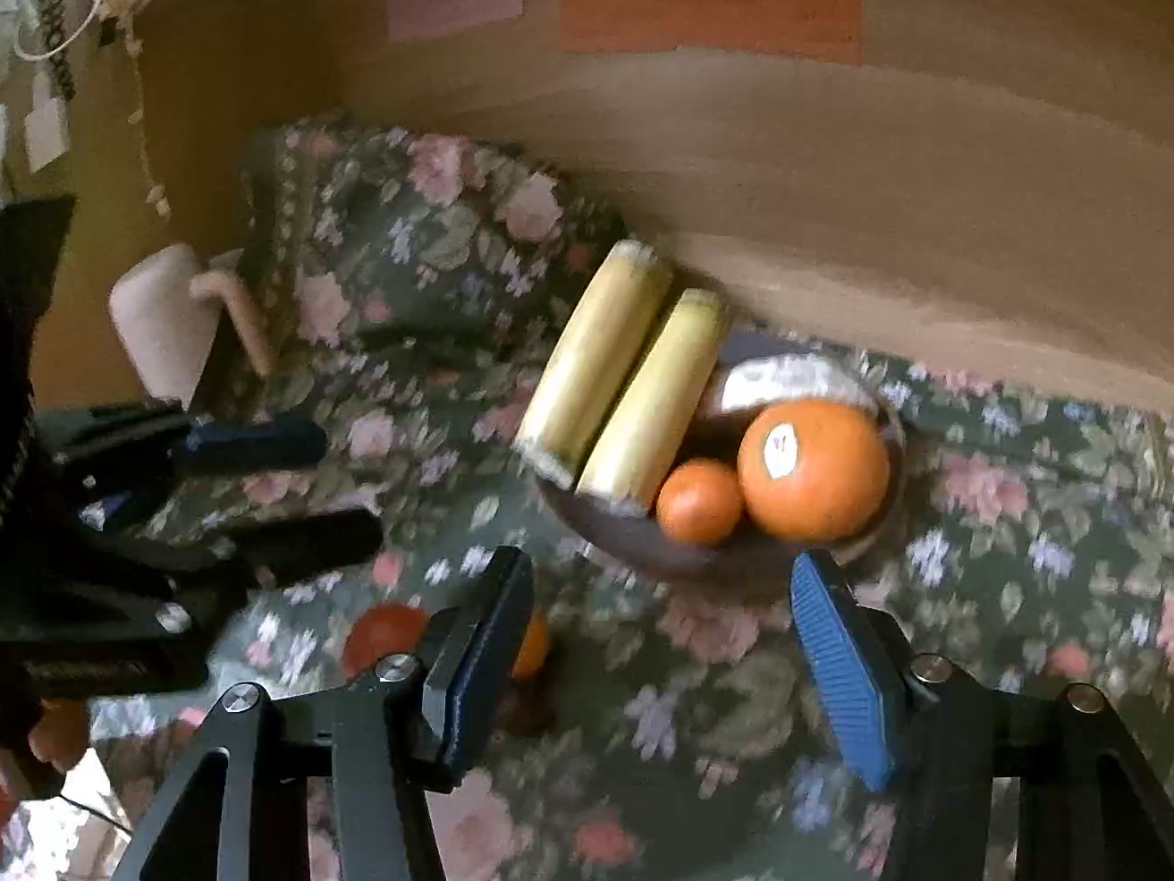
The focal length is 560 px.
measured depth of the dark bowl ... 22.6 centimeters
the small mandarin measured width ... 3.6 centimeters
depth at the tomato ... 16.1 centimeters
